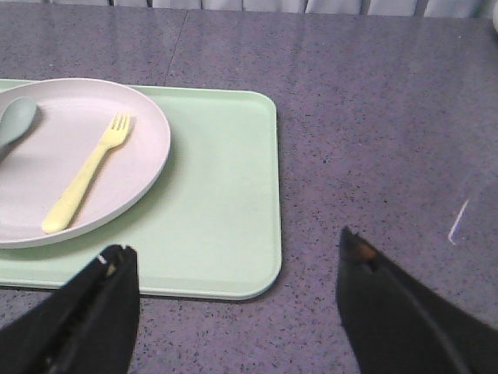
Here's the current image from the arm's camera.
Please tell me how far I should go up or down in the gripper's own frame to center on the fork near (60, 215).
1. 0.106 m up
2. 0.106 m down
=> 2
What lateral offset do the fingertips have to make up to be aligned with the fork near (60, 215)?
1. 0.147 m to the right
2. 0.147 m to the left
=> 2
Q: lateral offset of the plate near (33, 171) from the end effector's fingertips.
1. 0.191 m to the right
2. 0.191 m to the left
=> 2
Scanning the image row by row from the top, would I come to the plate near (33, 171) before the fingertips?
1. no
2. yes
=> 2
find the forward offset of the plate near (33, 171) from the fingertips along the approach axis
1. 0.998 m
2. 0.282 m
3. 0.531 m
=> 2
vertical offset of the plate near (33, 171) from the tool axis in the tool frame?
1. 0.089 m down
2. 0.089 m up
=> 1
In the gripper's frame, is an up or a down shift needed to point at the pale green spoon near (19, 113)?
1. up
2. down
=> 2
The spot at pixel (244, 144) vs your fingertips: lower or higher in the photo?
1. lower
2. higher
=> 2
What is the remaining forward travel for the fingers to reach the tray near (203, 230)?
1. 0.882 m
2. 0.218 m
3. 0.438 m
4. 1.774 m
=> 2
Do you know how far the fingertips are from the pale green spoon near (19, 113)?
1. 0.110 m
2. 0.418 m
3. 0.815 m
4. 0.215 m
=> 2
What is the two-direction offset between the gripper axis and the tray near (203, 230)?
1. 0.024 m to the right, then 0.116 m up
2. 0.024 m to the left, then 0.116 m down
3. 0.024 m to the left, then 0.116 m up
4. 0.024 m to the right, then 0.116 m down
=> 2
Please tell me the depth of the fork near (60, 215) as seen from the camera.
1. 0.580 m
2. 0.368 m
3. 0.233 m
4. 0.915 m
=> 2
